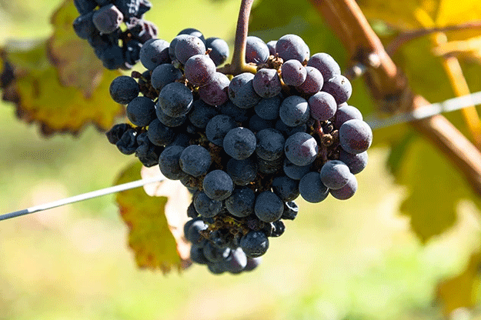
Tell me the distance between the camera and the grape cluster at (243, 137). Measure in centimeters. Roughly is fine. 37
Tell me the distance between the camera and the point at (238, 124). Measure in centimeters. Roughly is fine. 38
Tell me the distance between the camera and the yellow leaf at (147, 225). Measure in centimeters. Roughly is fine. 47
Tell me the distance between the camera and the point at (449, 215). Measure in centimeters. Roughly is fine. 63
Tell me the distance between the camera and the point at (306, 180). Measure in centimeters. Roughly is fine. 37
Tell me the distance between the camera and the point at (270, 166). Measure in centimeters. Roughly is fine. 38
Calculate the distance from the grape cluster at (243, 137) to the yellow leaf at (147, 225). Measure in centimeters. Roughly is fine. 13
